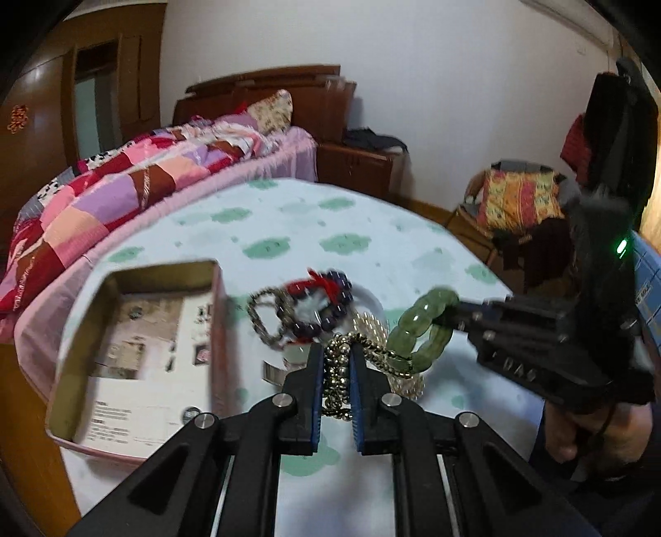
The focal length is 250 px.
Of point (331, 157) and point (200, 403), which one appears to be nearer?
point (200, 403)

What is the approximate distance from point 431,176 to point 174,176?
164.4 cm

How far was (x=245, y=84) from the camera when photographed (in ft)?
5.17

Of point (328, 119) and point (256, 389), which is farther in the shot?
point (328, 119)

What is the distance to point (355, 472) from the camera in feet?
0.45

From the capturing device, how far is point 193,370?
0.18 meters

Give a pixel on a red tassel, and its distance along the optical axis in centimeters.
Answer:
(330, 283), 23.1 centimeters

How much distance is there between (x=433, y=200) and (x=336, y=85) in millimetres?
1111

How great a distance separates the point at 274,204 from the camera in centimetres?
41.3

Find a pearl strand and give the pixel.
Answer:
[372, 324]

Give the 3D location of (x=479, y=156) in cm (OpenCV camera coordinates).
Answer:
(102.1, -89.6, 140.2)

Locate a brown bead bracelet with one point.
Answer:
[264, 314]

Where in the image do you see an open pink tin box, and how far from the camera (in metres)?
[136,351], 0.183 metres

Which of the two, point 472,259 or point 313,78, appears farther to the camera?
point 313,78

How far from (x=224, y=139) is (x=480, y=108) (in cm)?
164.0

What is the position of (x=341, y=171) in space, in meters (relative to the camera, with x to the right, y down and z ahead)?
(0.051, -0.734, 1.539)

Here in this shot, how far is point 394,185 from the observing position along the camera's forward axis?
158.7 cm

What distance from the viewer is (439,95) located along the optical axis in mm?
1256

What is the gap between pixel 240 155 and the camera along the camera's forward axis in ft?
3.67

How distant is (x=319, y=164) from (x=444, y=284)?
5.006 feet

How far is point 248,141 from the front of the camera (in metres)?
1.14

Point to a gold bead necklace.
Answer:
[336, 372]
